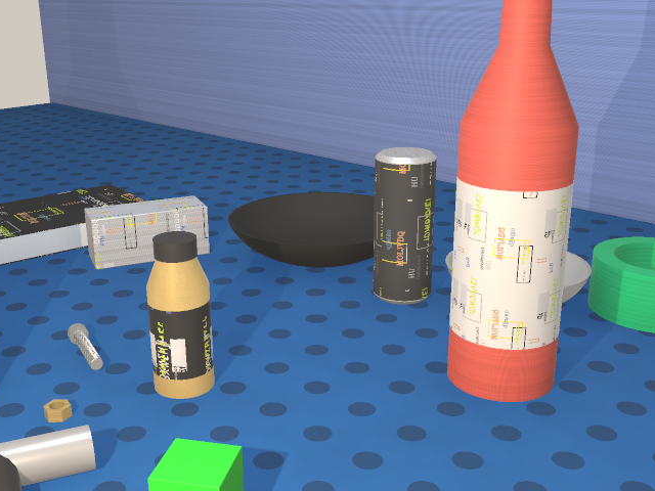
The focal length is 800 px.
From the bottle at pixel (179, 318) to the box at pixel (137, 227) it is 29.5 cm.
The range from the camera to the nut at pixel (57, 410) is 52.5 cm.
The photo places the book at pixel (38, 224) at a depth of 85.7 cm.
Between the box at pixel (137, 227) and pixel (62, 44), the nearer to the camera turns out to be the box at pixel (137, 227).
The direct distance between pixel (62, 44) and the book at pixel (38, 224) works out to 108.5 cm.
